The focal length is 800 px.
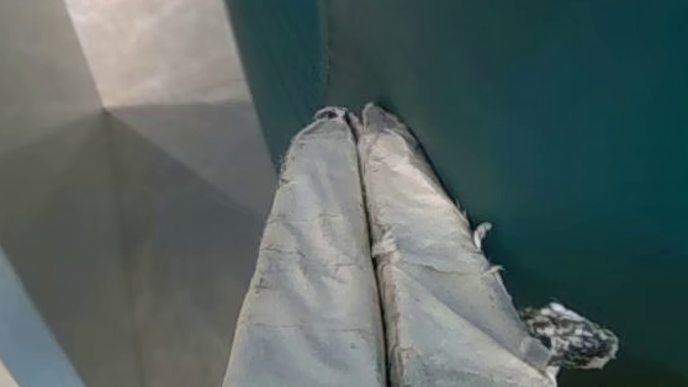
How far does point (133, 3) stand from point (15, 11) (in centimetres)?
66.6

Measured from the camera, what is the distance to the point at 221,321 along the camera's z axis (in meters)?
0.913

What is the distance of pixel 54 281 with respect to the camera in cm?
58.7

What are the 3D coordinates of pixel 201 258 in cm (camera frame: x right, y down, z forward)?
(-17.7, 7.9, 97.7)

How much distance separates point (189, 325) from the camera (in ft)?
2.993

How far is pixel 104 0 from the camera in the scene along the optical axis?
1.363 metres

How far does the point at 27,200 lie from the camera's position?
1.852 ft

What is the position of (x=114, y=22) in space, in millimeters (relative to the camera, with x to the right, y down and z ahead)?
(-388, -287, 1317)

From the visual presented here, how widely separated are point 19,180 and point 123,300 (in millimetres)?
365

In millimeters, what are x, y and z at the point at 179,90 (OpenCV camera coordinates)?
(-249, -155, 1189)

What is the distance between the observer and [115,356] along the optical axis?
29.51 inches

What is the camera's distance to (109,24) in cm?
131.7

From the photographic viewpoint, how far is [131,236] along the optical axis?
1.006 meters

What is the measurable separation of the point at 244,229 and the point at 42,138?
367 mm

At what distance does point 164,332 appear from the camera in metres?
0.909
